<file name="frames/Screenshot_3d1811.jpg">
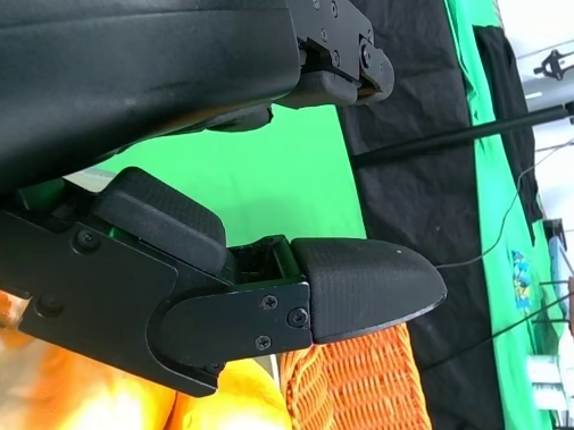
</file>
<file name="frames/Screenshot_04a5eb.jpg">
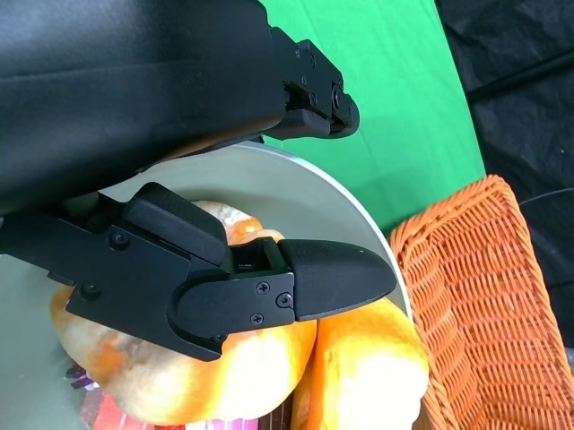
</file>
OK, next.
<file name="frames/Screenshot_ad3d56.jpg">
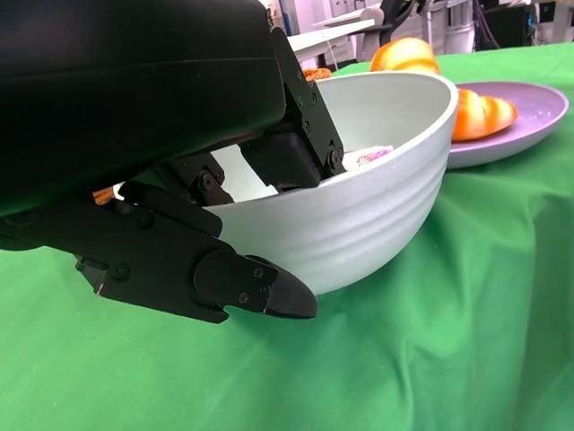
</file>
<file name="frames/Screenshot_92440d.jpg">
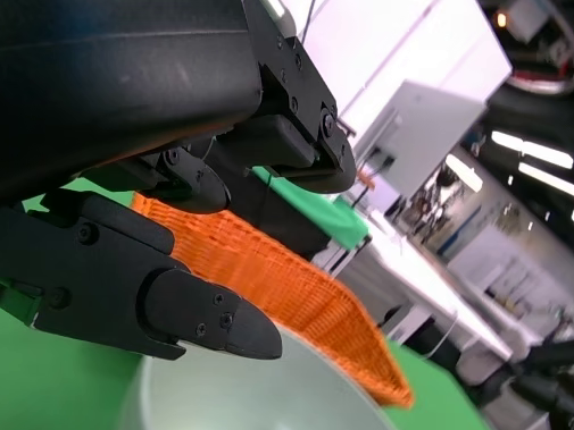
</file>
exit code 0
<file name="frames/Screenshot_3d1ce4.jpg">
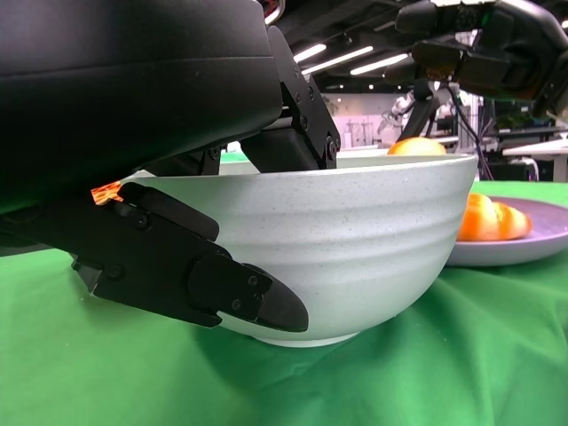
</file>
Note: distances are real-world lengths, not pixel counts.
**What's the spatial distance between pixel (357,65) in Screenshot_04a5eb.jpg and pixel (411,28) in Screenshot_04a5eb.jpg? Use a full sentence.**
The distance separating pixel (357,65) in Screenshot_04a5eb.jpg and pixel (411,28) in Screenshot_04a5eb.jpg is roughly 0.117 m.

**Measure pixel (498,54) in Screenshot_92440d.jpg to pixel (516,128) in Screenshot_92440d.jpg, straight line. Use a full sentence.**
The direct distance between pixel (498,54) in Screenshot_92440d.jpg and pixel (516,128) in Screenshot_92440d.jpg works out to 3.410 m.

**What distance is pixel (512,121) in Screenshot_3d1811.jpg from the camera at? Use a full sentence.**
Relative to the camera, pixel (512,121) in Screenshot_3d1811.jpg sits at a depth of 0.734 m.

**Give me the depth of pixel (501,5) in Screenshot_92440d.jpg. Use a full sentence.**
The z-distance from the camera to pixel (501,5) in Screenshot_92440d.jpg is 4.209 m.

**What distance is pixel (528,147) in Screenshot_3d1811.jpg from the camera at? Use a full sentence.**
The z-distance from the camera to pixel (528,147) in Screenshot_3d1811.jpg is 1.186 m.

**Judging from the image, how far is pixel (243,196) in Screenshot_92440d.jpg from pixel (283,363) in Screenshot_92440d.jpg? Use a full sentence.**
Between pixel (243,196) in Screenshot_92440d.jpg and pixel (283,363) in Screenshot_92440d.jpg, the distance is 0.708 m.

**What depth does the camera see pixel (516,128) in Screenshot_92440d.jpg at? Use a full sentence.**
Measured from the camera, pixel (516,128) in Screenshot_92440d.jpg is 5.282 m away.

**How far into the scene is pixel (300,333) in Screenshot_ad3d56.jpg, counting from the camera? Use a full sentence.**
From the lens, pixel (300,333) in Screenshot_ad3d56.jpg is about 0.197 m away.

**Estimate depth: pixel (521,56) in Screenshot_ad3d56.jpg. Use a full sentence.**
In camera coordinates, pixel (521,56) in Screenshot_ad3d56.jpg has a depth of 0.538 m.

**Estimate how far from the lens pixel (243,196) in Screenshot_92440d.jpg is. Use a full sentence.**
The camera sees pixel (243,196) in Screenshot_92440d.jpg at a depth of 1.001 m.

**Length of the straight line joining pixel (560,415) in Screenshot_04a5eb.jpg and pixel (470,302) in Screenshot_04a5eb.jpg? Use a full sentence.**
The vector from pixel (560,415) in Screenshot_04a5eb.jpg to pixel (470,302) in Screenshot_04a5eb.jpg has a length of 0.128 m.

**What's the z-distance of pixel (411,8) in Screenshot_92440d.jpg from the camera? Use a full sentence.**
By my estimate, pixel (411,8) in Screenshot_92440d.jpg is 2.032 m from the camera.

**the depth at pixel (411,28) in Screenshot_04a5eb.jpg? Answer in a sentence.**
The camera's distance to pixel (411,28) in Screenshot_04a5eb.jpg comes out to 0.404 m.

